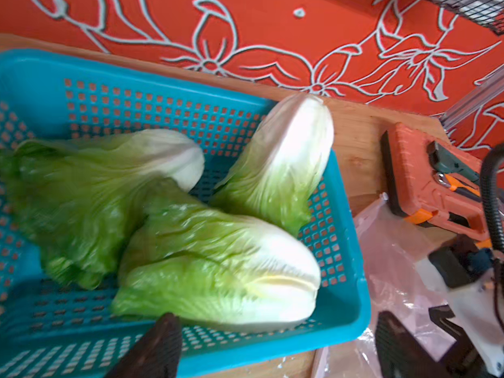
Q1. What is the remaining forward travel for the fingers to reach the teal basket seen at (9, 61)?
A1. 18.3 cm.

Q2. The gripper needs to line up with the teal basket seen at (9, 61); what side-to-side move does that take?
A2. Left: 22.7 cm.

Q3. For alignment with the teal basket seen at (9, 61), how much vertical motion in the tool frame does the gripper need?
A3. Up: 6.1 cm.

